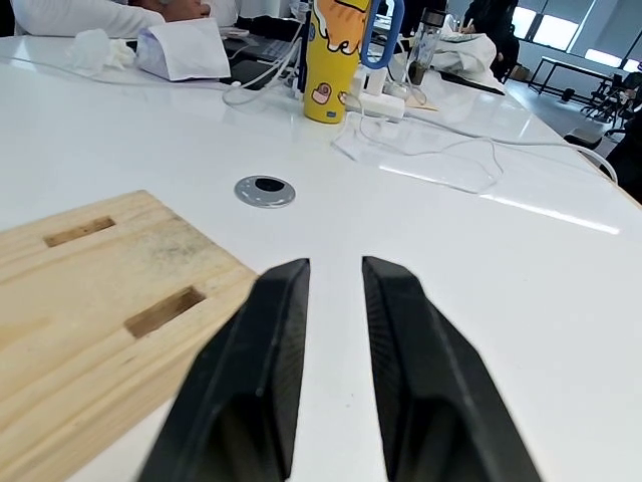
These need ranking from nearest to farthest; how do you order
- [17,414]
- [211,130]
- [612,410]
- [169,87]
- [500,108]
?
[17,414] < [612,410] < [211,130] < [169,87] < [500,108]

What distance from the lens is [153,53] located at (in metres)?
0.501

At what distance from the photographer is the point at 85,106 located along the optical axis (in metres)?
0.379

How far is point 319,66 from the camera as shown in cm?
45.7

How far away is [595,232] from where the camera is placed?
375 millimetres

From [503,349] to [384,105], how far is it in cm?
50.1

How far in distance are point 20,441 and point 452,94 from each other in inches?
43.54

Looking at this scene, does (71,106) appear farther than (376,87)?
No

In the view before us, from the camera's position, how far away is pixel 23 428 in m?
0.104

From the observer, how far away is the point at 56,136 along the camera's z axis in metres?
0.311

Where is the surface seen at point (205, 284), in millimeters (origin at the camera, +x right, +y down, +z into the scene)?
(-67, 16, 168)

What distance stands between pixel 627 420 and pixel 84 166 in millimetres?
453

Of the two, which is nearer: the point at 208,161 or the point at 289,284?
the point at 289,284

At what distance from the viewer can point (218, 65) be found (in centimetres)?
55.4

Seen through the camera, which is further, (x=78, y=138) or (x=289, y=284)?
(x=78, y=138)

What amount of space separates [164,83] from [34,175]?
0.331 metres

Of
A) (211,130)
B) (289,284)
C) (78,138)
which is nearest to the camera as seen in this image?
(289,284)

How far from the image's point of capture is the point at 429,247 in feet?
0.927

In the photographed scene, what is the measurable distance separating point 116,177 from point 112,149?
61 millimetres

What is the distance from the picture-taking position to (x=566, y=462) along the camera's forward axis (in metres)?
0.154

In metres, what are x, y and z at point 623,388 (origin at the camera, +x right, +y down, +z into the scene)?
(0.197, 0.088, 0.198)

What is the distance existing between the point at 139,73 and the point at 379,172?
0.454 m

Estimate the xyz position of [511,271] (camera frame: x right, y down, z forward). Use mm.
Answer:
(167, 15, 276)
